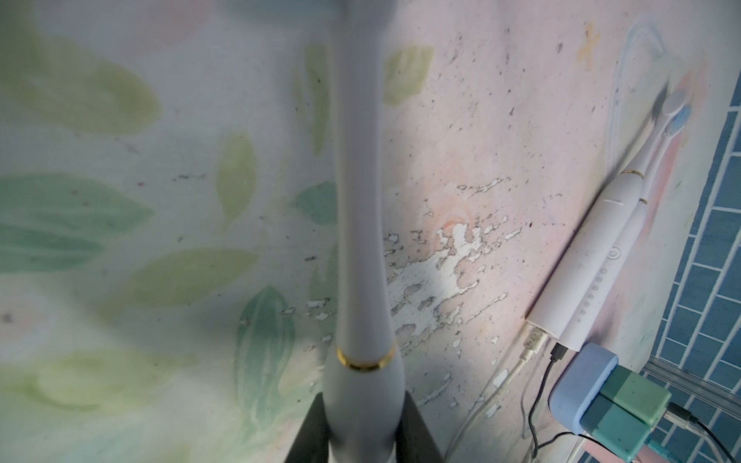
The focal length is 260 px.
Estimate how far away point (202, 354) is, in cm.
9.2
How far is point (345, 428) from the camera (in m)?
0.078
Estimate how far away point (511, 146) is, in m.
0.142
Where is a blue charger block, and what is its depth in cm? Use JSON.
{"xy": [580, 383], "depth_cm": 30.2}
